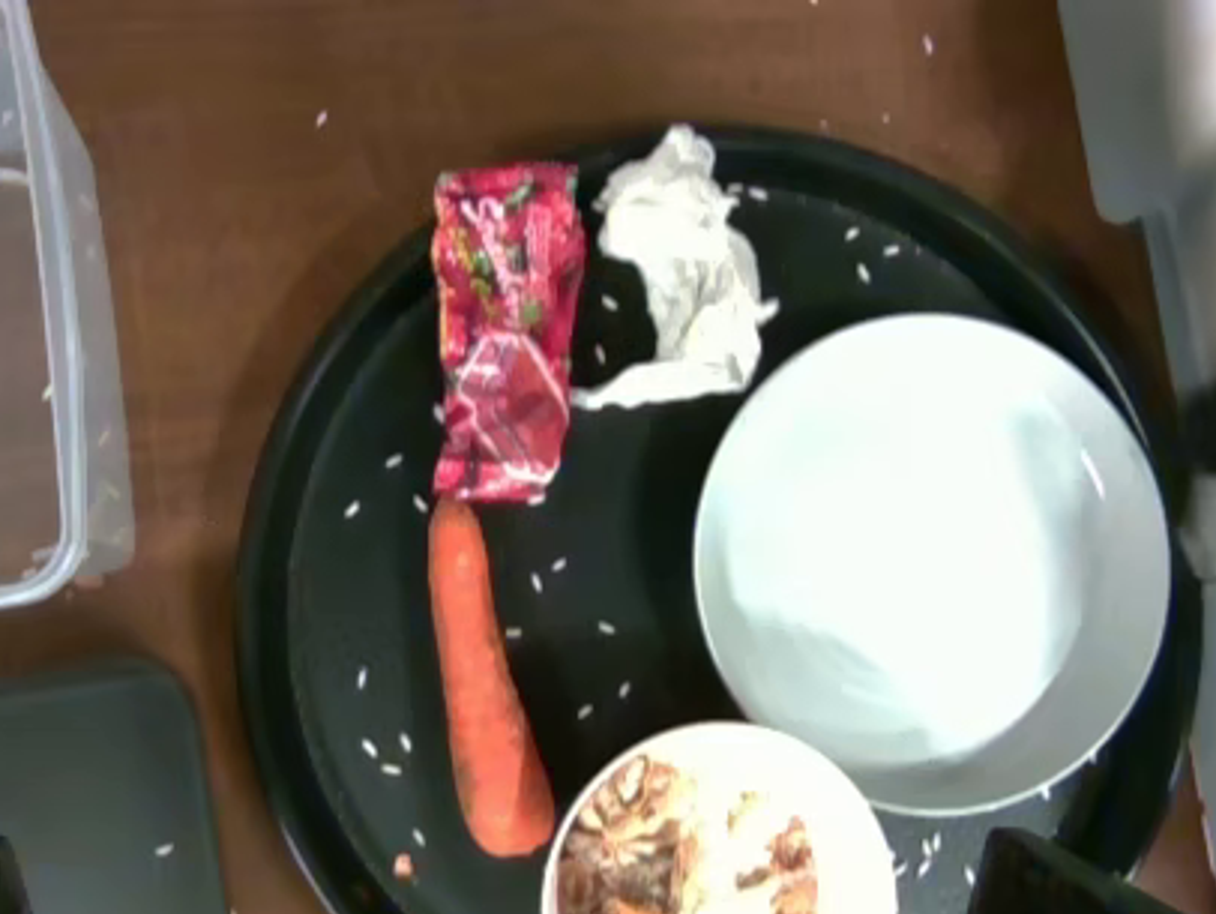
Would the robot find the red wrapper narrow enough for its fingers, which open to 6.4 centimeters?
yes
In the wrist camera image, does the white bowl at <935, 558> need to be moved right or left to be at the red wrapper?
left
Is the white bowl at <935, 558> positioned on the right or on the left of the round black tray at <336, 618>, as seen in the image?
right
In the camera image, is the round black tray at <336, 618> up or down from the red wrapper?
down
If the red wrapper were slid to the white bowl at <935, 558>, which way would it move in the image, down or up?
down
